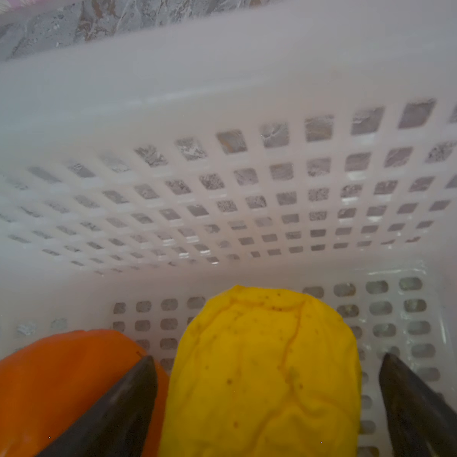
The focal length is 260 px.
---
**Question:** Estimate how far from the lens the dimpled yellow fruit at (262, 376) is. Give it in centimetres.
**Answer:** Around 6.8 cm

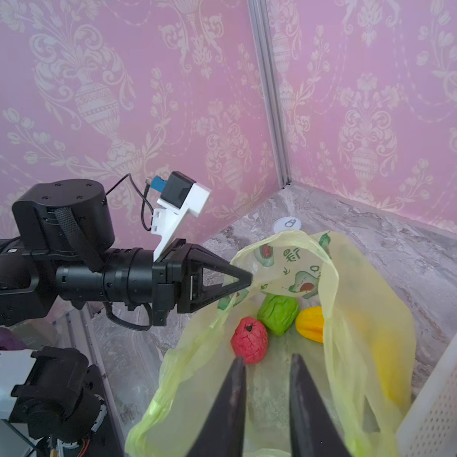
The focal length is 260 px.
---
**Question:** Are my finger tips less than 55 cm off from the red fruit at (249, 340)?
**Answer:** Yep

